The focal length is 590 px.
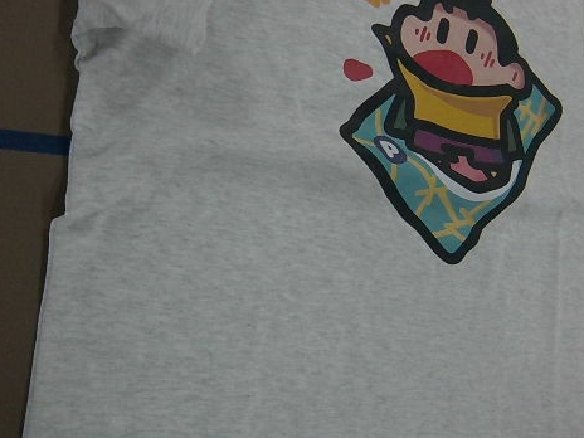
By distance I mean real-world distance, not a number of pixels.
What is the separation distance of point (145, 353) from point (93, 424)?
0.04m

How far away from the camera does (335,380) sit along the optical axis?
372mm

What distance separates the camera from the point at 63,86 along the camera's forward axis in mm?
305

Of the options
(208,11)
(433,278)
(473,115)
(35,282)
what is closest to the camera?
(35,282)

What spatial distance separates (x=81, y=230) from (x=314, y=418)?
18.0 centimetres

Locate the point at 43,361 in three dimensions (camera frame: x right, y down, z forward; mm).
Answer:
(-125, 72, 291)

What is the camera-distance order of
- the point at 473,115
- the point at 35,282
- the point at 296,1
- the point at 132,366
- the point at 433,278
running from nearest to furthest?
the point at 35,282 < the point at 132,366 < the point at 296,1 < the point at 433,278 < the point at 473,115

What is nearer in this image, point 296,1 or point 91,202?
point 91,202

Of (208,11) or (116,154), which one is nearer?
(116,154)

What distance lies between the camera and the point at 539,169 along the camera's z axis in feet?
1.54

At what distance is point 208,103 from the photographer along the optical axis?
1.111 feet

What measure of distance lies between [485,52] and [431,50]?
0.05m

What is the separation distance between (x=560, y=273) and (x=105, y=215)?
356 mm

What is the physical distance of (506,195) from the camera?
1.475ft

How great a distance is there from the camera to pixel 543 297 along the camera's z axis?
0.46 metres

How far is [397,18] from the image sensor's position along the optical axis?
40.9cm

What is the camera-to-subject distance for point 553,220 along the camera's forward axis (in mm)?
474

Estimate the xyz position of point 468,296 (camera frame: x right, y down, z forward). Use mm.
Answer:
(126, 55, 426)

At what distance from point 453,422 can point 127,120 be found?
297 millimetres

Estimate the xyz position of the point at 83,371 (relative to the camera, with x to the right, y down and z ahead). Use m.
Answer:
(-0.107, 0.079, 0.301)

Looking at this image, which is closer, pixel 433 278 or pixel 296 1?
pixel 296 1

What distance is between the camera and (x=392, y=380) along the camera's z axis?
0.39 meters

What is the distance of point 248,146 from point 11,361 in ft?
0.56
